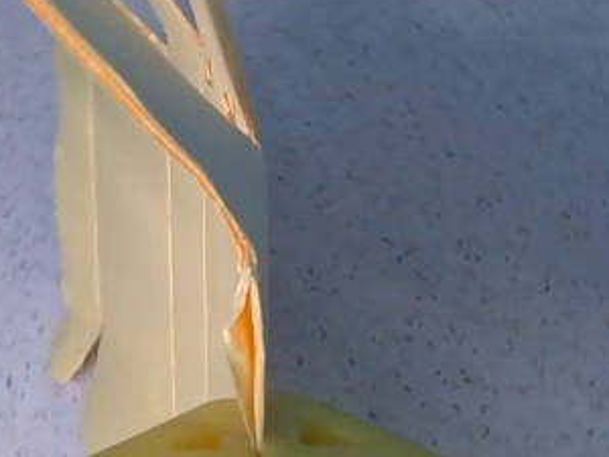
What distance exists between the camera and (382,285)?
35.9 centimetres

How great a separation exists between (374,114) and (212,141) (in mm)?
324

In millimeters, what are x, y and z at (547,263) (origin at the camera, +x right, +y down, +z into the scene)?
(101, 13, 344)

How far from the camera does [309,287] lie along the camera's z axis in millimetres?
368

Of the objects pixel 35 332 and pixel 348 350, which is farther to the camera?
pixel 35 332

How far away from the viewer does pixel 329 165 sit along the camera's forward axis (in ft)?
1.289

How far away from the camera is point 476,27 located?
40.5 centimetres

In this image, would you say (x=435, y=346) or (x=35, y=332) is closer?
(x=435, y=346)

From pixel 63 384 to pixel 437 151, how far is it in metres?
0.208

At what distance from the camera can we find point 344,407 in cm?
34.0

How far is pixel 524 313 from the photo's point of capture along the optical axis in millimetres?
337

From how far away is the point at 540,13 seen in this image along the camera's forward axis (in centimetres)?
39.8

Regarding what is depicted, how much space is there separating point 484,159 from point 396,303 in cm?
7.9

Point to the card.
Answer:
[161,206]

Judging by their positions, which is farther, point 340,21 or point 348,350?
point 340,21

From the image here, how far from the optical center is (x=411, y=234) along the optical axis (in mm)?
366

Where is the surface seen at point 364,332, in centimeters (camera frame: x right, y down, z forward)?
(2.5, 4.4, 35.2)

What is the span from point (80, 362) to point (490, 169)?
21.0 cm
